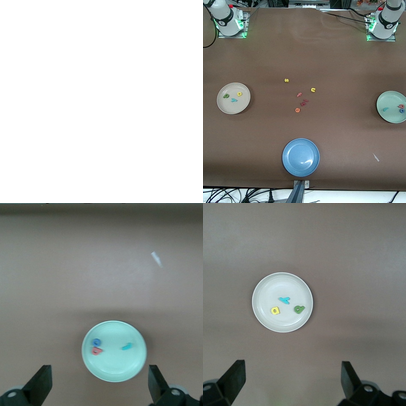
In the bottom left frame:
1. If I drew a straight line from the spot at (146, 328) to the green plate at (114, 370), how long would it be? No need to be exact. Tell me briefly.
Looks like 0.17 metres.
2. How far is the green plate at (114, 370) from me, looking through this camera? No need to be exact. Tell me briefly.
It's 0.54 metres away.
3. Please tell me the depth of the spot at (64, 300) as seen from the camera. No need to be exact. Tell me briefly.
0.54 metres.
